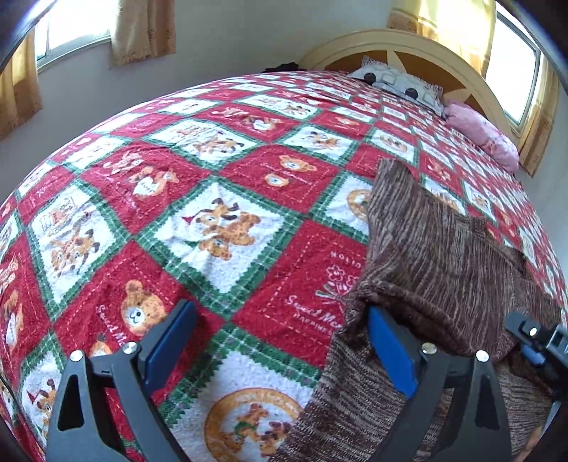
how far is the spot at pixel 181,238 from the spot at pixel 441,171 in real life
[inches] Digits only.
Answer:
15.0
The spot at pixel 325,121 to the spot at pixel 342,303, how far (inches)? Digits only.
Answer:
12.2
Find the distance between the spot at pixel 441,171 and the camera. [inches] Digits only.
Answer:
10.7
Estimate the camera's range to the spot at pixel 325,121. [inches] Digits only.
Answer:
12.4
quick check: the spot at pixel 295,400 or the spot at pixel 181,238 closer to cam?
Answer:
spot at pixel 295,400
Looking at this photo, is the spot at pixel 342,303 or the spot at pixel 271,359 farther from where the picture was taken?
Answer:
spot at pixel 342,303
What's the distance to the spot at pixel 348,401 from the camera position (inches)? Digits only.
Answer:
3.2
